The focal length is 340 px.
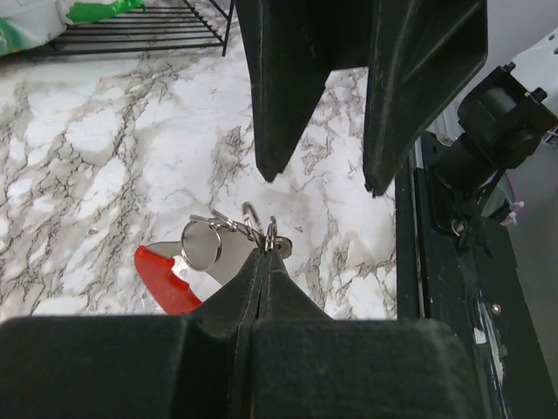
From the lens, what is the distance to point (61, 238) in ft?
0.86

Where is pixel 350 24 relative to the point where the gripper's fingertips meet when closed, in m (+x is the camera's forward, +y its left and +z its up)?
(0.009, -0.038, 0.107)

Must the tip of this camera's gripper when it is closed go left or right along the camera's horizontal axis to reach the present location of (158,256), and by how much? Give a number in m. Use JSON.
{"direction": "left", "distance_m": 0.057}

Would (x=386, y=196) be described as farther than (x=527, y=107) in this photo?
Yes

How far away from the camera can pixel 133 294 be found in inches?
10.03

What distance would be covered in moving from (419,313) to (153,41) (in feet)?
1.55

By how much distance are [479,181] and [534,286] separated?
0.14 meters

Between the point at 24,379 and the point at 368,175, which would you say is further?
the point at 368,175

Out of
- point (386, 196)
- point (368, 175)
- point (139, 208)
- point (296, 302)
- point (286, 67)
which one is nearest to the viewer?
point (296, 302)

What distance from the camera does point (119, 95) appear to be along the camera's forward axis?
38.0 centimetres

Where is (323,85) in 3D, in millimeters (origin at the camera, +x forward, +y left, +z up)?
(175, -22, 66)

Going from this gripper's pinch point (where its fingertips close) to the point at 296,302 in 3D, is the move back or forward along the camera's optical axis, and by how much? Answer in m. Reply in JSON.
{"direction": "back", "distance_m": 0.062}

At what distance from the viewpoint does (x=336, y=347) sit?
3.1cm

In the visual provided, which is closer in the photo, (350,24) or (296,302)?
(296,302)

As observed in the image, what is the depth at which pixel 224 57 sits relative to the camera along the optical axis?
0.49m

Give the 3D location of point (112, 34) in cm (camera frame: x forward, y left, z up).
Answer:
(43.2, 21.6, 22.9)

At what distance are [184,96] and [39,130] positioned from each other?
15.8 centimetres

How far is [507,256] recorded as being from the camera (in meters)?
0.41

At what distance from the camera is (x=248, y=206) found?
12.95 inches

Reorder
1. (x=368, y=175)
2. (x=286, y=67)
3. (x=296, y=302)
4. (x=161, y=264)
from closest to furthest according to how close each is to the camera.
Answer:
(x=296, y=302)
(x=368, y=175)
(x=286, y=67)
(x=161, y=264)

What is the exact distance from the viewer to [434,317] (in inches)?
13.01

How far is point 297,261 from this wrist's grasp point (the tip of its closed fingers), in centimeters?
17.4

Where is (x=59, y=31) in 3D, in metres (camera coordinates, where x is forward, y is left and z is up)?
(0.359, 0.236, 0.193)

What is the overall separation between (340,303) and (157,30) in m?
0.45

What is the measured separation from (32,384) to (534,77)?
1.434ft

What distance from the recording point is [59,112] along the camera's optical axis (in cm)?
33.8

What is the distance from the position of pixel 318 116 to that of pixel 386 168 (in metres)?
0.38
